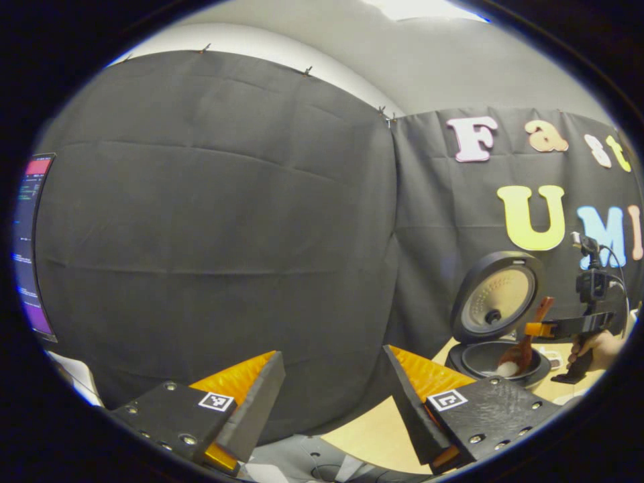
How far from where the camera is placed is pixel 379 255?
102.0cm

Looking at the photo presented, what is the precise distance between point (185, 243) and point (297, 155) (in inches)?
21.58

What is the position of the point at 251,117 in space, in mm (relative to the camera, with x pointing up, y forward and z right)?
(537, 659, -274)

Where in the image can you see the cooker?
[493, 355]

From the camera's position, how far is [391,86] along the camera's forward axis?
7.158 feet

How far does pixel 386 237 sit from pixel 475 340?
0.738m

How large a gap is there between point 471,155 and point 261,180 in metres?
1.028

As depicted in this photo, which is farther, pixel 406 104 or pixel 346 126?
pixel 406 104

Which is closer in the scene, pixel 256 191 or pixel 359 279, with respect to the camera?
pixel 256 191

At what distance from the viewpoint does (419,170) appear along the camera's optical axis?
103.8 centimetres

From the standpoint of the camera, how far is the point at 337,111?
3.076 ft

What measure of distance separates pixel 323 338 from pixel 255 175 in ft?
2.454

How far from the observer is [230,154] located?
0.619 meters

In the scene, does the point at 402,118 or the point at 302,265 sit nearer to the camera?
the point at 302,265

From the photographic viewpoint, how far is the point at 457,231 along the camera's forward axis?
2.816 ft

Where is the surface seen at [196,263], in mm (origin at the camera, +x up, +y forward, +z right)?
(-71, 553, -372)

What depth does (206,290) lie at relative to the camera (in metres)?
0.564

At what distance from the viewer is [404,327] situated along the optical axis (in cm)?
96.3
